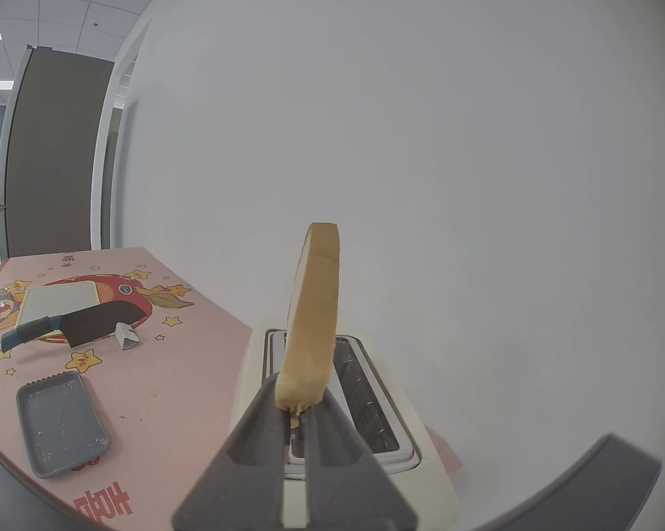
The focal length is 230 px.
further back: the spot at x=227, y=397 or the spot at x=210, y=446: spot at x=227, y=397
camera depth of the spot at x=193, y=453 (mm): 186
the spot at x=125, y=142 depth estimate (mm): 888
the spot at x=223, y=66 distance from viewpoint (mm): 441
